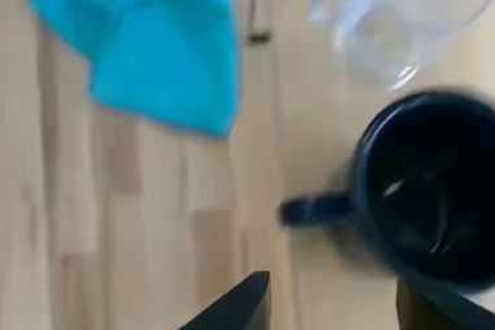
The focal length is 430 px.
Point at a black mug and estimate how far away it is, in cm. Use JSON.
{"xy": [440, 203], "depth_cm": 27.0}
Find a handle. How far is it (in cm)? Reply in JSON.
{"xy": [318, 210], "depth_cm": 21.3}
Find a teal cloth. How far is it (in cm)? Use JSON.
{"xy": [149, 29], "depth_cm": 40.2}
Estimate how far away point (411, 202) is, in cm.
29.0
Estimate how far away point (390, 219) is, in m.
0.288
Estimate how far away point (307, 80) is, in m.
0.294
